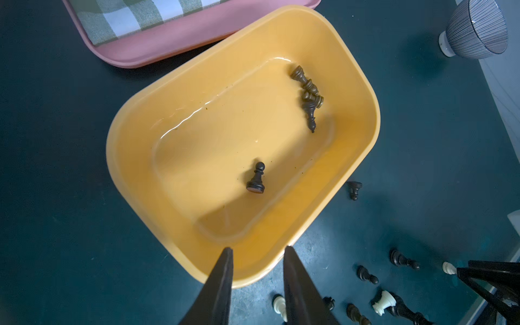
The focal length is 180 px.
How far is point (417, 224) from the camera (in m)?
0.288
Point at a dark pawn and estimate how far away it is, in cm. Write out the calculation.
Pixel: (255, 186)
Edges: (255, 165), (255, 192)
Apparent span = 192 − 165 = 27 px
True span ≈ 3.0 cm
Depth = focal length × true span ÷ apparent span = 180 × 3.0 ÷ 27 = 20.0 cm
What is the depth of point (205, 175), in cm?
19.7
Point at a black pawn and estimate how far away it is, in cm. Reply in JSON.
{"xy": [363, 274], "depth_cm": 24.0}
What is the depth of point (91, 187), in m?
0.169
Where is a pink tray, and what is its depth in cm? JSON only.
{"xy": [206, 26], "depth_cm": 21.1}
